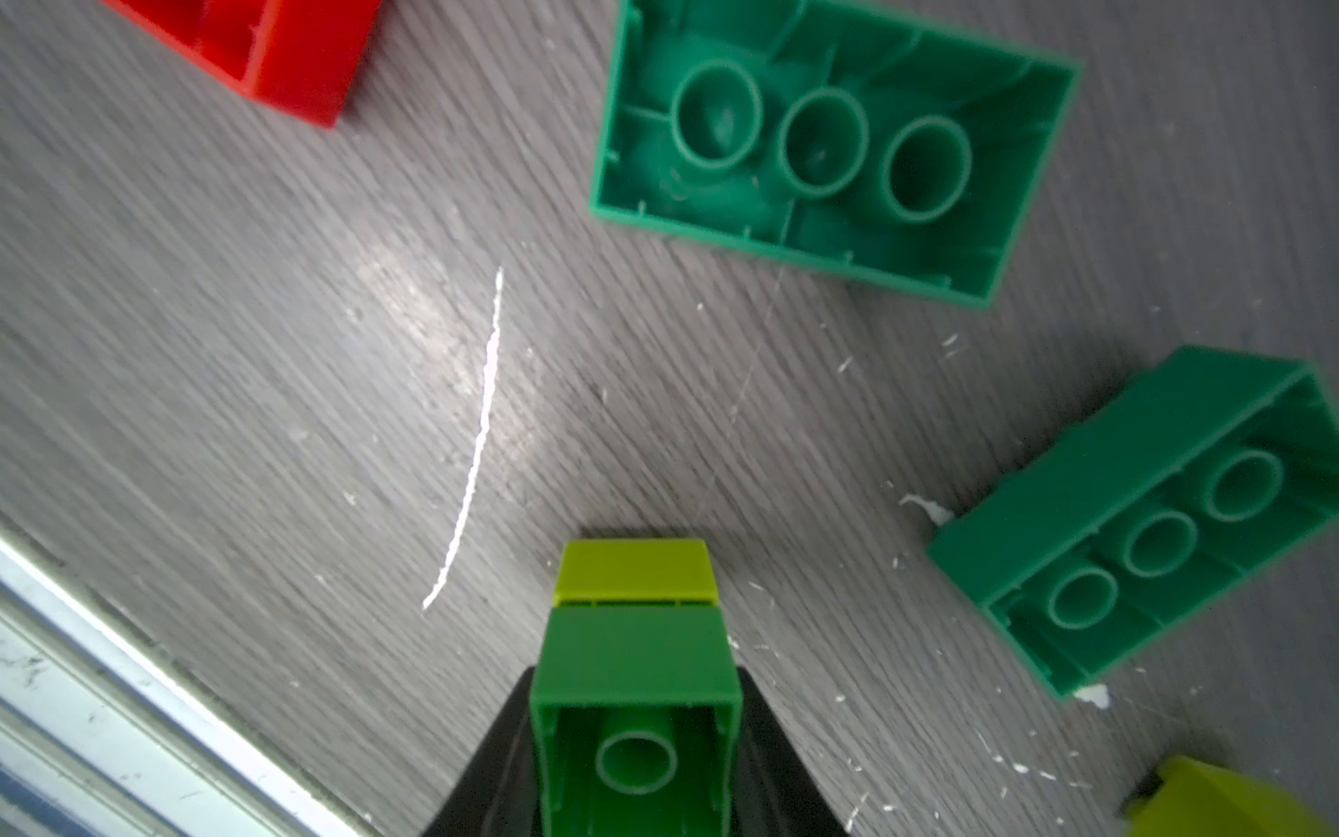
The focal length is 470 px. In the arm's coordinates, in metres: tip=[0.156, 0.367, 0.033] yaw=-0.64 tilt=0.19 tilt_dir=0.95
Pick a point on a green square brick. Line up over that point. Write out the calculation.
Green square brick: at (638, 695)
Where the gripper would land: (649, 690)
Gap right in the picture ≈ -0.002 m
Gap up in the picture ≈ 0.017 m
Picture right, in the arm's axes = (cos(yaw), sin(yaw)) = (cos(-0.64), sin(-0.64)) = (0.802, -0.597)
Picture up, in the arm's axes = (-sin(yaw), cos(yaw)) = (0.597, 0.802)
Move = gap right × picture right + gap up × picture up = -0.002 × (0.802, -0.597) + 0.017 × (0.597, 0.802) = (0.009, 0.015) m
New position = tip + move = (0.156, 0.367) + (0.009, 0.015) = (0.165, 0.382) m
Distance to move = √(0.009² + 0.015²) = 0.017 m
Already lined up (within 0.02 m)? 0.017 < 0.02, so yes
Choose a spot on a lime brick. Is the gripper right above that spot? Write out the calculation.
Lime brick: at (634, 572)
Where the gripper would land: (649, 690)
Gap right in the picture ≈ -0.003 m
Gap up in the picture ≈ 0.021 m
Picture right, in the arm's axes = (cos(yaw), sin(yaw)) = (cos(-0.64), sin(-0.64)) = (0.802, -0.597)
Picture up, in the arm's axes = (-sin(yaw), cos(yaw)) = (0.597, 0.802)
Move = gap right × picture right + gap up × picture up = -0.003 × (0.802, -0.597) + 0.021 × (0.597, 0.802) = (0.010, 0.019) m
New position = tip + move = (0.156, 0.367) + (0.010, 0.019) = (0.166, 0.386) m
Distance to move = √(0.010² + 0.019²) = 0.021 m
Lined up (within 0.02 m)? 0.021 ≥ 0.02, so no
